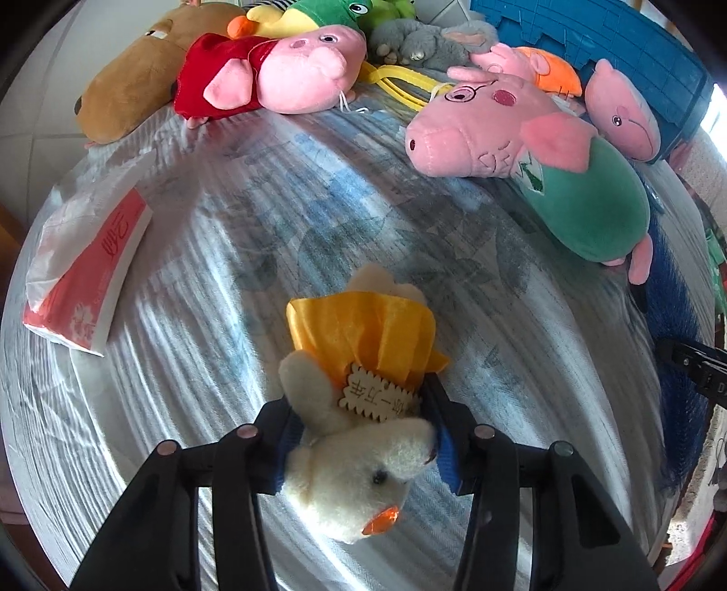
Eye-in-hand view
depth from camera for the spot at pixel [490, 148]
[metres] Roughly 0.136 m.
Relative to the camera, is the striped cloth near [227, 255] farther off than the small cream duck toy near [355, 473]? Yes.
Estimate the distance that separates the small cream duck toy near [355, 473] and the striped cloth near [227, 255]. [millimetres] Roughly 136 mm.
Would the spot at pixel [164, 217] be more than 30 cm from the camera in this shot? No.
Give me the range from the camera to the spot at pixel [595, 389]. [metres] Roughly 0.119 m.
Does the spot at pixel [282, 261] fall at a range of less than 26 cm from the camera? Yes.
